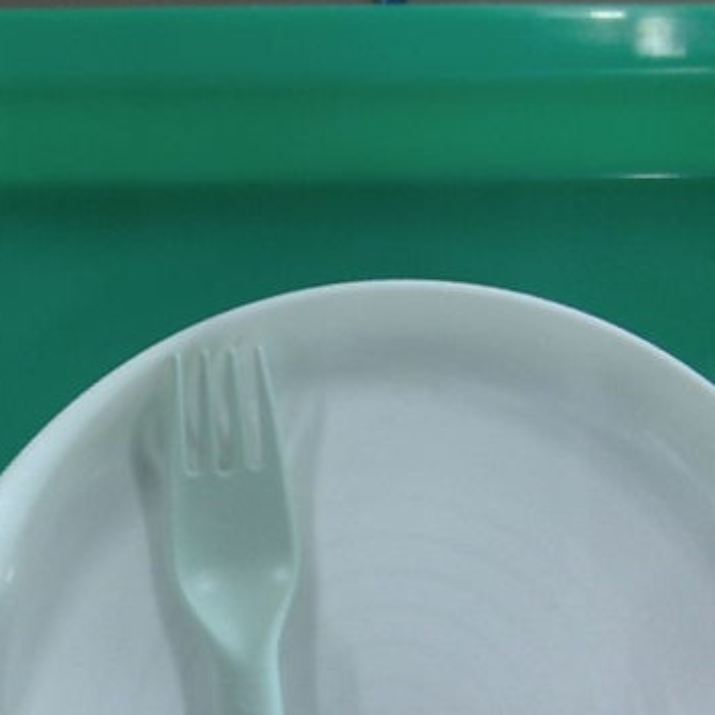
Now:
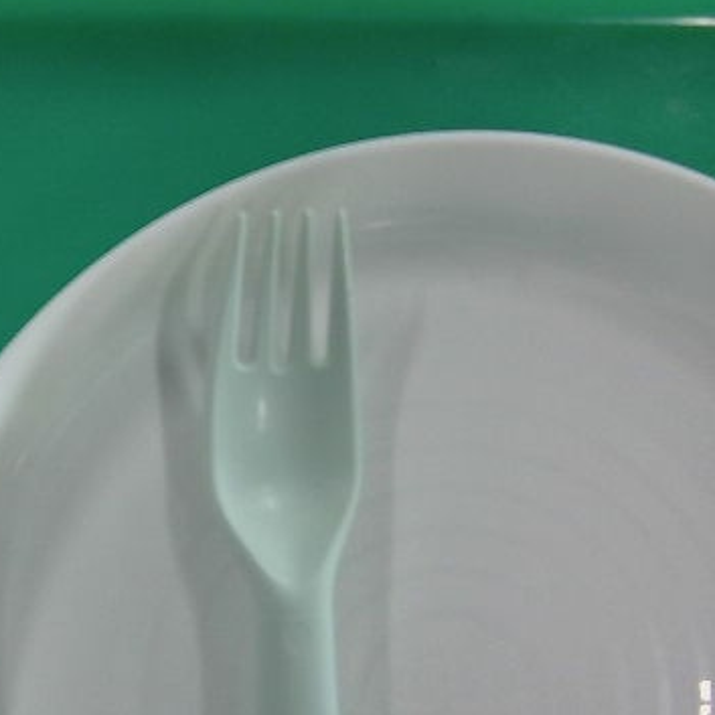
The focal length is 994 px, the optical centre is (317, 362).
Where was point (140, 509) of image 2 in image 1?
[122, 572]
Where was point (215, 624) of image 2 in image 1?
[192, 679]
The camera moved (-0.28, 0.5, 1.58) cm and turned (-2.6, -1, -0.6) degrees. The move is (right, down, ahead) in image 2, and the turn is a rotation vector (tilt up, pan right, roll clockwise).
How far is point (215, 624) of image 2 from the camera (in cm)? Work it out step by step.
Match in image 1: (192, 679)
Lens distortion: small
With the camera's turn undone = (192, 679) rotated by (2.6, 1, 0.6) degrees = (208, 628)
Disparity in x = 208 - 215 = -7 px, too small to triangulate
Depth: about 15.6 cm
